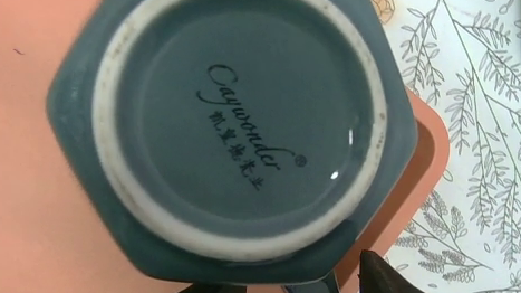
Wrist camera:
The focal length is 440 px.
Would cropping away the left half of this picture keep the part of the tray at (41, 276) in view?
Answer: no
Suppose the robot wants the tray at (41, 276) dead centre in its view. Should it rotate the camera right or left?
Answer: left
